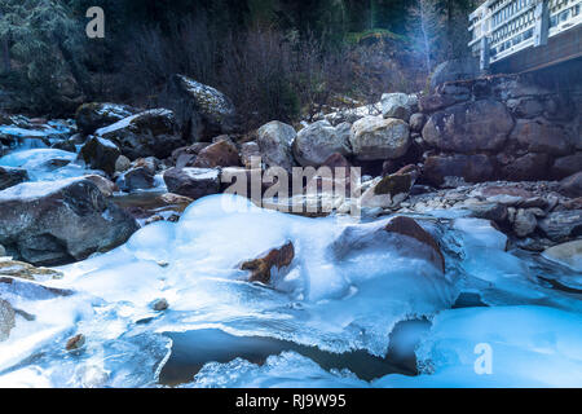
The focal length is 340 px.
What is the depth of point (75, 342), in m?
1.70
